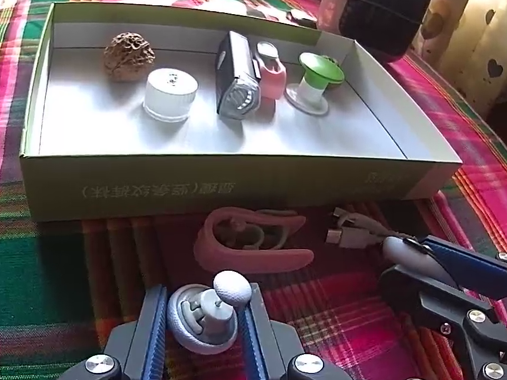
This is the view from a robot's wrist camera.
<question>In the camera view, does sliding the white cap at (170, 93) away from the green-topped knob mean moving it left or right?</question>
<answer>left</answer>
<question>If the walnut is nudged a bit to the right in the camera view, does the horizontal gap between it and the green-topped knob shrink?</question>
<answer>yes</answer>
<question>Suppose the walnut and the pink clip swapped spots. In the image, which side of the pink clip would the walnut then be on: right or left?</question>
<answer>right</answer>
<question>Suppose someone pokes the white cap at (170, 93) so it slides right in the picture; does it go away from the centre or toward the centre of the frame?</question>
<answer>toward the centre</answer>
